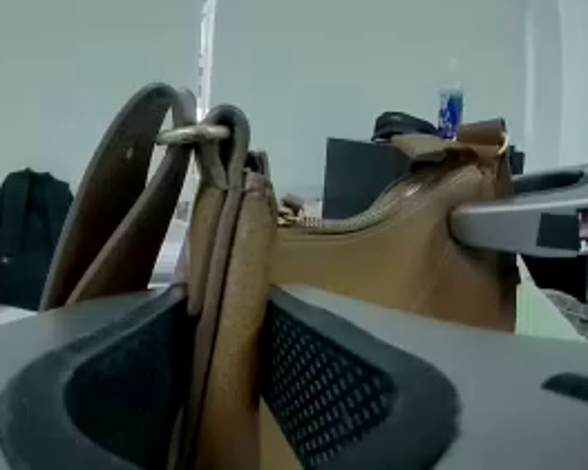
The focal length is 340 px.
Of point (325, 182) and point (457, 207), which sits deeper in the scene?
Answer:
point (325, 182)
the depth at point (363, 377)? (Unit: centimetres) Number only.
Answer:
7.9
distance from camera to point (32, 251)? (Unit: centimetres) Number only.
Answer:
96.0
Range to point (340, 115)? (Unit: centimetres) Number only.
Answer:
129.2
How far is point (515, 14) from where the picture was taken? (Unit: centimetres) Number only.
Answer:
150.4
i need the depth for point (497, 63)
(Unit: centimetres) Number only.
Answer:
154.0
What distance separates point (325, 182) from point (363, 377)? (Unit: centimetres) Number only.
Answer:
104.5
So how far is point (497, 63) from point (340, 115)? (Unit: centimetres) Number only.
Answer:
100.4
